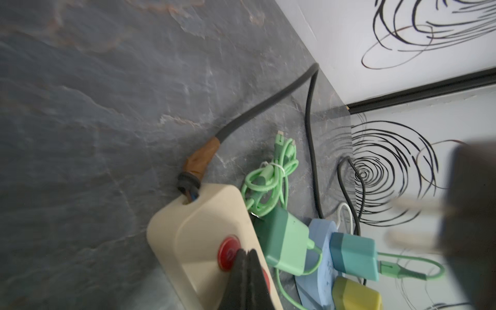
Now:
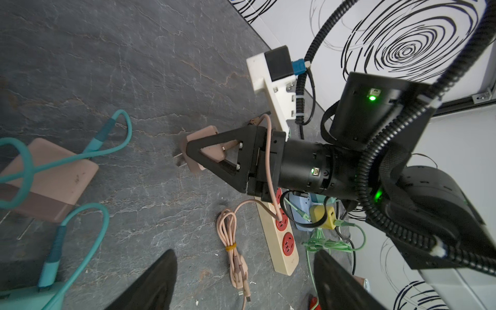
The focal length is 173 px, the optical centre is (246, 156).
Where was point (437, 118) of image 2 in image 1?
[488, 89]
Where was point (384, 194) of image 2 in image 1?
moved
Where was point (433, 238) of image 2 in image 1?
moved
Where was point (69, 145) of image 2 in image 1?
out of view
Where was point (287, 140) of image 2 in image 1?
moved
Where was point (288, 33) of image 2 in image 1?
out of view
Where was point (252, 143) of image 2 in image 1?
moved
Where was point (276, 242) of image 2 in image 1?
out of view
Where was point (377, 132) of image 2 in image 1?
out of view
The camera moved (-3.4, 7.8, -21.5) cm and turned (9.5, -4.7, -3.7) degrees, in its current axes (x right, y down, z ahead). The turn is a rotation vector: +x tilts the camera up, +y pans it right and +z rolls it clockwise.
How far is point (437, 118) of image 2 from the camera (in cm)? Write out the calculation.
Match in image 1: (488, 89)
Lens distortion: small
With the camera's turn undone = (488, 89) rotated by (-9.5, 4.7, 3.7) degrees = (526, 131)
Disparity in x = 526 - 437 = 89 px
Pixels from centre = 526 - 246 = 280 px
Depth = (focal length * move right - pixels from centre * move ahead) / disparity = (173 * (-3.4) - 280 * (-21.5)) / 89 = (-588.2 - (-6020)) / 89 = 5431.8 / 89 = 61.0 cm
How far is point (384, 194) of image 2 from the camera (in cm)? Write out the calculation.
Match in image 1: it moved, so can't triangulate
Estimated depth ~ 15.0 cm
